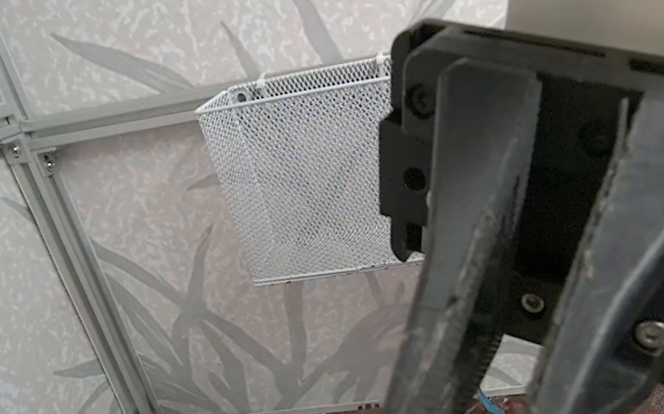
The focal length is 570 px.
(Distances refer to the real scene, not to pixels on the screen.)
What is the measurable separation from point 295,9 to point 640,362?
1.934 ft

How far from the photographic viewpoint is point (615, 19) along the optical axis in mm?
125

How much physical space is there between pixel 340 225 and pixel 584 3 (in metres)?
0.537

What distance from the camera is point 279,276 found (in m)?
0.636

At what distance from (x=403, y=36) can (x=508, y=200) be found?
5.5 centimetres

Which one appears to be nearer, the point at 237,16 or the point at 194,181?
the point at 237,16

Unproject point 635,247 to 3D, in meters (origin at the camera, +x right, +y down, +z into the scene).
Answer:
(0.049, 0.006, 0.086)

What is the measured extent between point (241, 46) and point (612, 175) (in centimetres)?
61.5

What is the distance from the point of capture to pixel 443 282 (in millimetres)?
90

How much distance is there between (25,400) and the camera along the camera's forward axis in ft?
2.285

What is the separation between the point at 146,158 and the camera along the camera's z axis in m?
0.737

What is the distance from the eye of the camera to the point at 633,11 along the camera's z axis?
0.399 ft

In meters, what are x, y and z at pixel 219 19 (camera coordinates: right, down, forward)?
(-0.112, -0.181, 0.672)

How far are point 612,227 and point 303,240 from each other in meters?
0.577

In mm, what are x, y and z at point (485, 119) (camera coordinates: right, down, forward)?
(31, -15, 112)

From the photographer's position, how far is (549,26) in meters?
0.135

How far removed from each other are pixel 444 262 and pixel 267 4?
0.603m

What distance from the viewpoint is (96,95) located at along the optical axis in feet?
2.381

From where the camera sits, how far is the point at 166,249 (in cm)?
77.3

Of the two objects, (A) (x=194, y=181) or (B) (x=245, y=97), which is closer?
(B) (x=245, y=97)
